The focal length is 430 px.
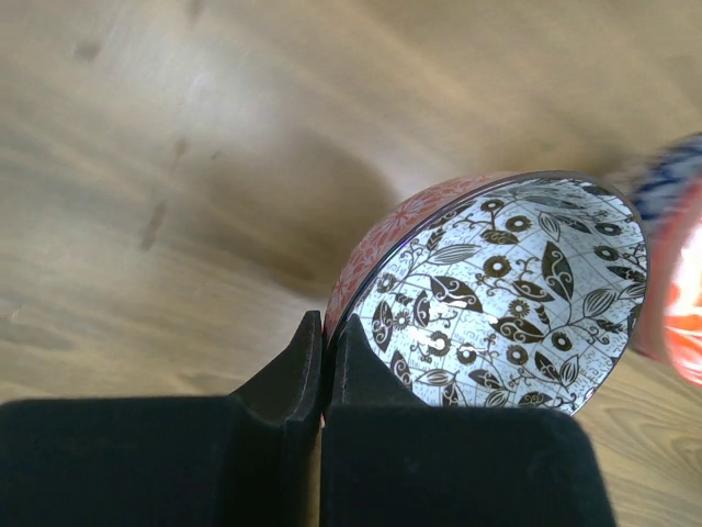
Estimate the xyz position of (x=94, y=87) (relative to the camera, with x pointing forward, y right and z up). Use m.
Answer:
(0.171, -0.104, 0.073)

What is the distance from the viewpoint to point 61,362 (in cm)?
19.3

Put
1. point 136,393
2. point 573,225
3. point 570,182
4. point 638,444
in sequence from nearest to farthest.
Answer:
1. point 570,182
2. point 573,225
3. point 136,393
4. point 638,444

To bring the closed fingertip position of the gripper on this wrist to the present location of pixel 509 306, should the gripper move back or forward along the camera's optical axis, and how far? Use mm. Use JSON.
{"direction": "forward", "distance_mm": 31}

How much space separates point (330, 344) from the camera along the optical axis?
0.367 feet

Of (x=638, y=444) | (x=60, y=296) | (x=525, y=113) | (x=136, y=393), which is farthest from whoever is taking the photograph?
(x=638, y=444)

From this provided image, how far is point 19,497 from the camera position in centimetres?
3.0

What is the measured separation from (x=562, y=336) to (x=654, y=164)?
3.73 inches

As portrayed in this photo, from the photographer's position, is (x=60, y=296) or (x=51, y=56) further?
(x=60, y=296)

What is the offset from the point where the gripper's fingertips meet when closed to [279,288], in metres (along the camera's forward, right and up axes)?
(0.066, -0.031, 0.009)

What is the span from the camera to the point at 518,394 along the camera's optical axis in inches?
6.89

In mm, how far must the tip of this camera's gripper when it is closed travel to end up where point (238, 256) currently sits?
78

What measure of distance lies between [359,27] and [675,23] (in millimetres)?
197

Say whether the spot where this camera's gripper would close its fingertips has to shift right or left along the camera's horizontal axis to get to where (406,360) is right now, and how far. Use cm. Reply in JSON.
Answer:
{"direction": "right", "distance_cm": 2.8}

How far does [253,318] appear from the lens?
0.215m

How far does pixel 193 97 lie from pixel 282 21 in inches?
2.01

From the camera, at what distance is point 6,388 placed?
0.188 meters

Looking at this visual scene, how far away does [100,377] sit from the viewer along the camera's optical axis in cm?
19.9

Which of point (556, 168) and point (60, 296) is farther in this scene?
point (556, 168)

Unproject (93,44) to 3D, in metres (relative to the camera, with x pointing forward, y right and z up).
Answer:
(0.168, -0.103, 0.089)

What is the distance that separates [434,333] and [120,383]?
0.150m

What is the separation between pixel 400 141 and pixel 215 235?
0.334 ft

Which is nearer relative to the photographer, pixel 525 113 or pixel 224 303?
pixel 224 303

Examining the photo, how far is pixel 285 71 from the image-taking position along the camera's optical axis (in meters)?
0.192

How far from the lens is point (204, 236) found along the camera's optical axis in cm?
19.8

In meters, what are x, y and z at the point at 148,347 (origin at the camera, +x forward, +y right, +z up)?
(0.203, -0.097, -0.037)

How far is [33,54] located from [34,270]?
86mm
